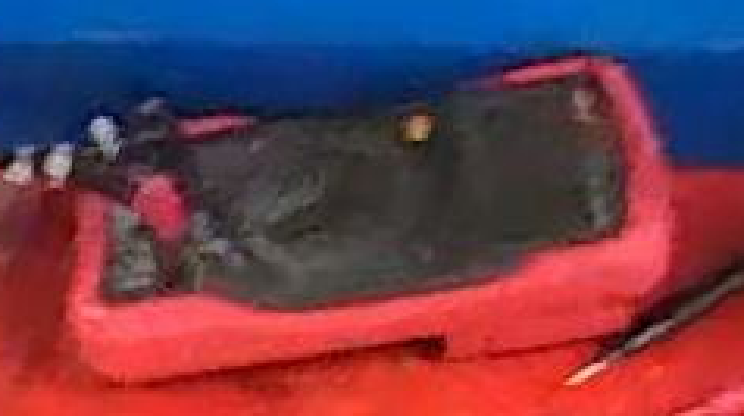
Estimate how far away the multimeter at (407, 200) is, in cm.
59.8
